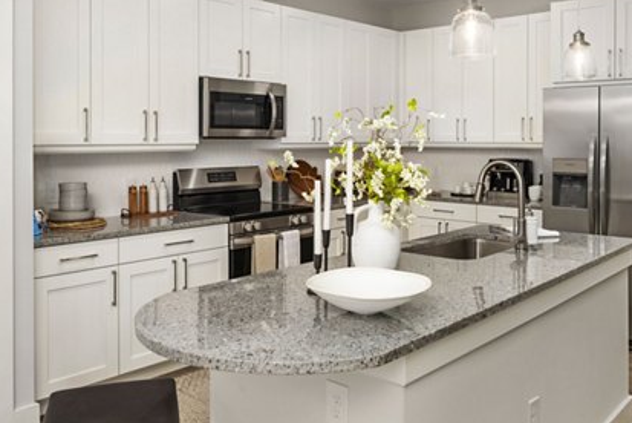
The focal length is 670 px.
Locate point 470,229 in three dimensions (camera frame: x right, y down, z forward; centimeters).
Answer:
(81, 9, 347)

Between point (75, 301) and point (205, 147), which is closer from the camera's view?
point (75, 301)

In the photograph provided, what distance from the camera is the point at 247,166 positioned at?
5.02 metres

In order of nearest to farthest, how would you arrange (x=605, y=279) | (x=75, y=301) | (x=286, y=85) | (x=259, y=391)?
(x=259, y=391) → (x=605, y=279) → (x=75, y=301) → (x=286, y=85)

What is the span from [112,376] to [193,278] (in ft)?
2.31

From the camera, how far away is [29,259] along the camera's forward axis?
3159 millimetres

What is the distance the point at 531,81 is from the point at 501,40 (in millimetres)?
430

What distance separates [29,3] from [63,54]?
0.51 metres

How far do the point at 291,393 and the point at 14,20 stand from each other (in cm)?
216

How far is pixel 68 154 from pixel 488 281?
2.76 meters

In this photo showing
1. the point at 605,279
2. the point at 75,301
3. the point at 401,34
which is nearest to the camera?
the point at 605,279

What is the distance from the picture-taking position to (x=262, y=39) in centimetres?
464

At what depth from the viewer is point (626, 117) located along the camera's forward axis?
13.7 feet

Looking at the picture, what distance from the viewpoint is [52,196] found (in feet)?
13.0

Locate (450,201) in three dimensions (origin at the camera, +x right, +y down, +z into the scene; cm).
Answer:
(110, -8, 542)

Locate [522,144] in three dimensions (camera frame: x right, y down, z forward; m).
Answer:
(1.61, -0.52, 5.16)

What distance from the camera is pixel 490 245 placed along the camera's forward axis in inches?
126

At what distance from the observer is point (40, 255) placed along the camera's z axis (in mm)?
3286

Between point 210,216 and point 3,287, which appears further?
point 210,216

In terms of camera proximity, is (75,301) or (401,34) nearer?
(75,301)

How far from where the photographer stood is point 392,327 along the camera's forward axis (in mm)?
1716

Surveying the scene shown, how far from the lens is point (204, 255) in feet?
13.3

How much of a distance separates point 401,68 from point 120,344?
11.5 ft
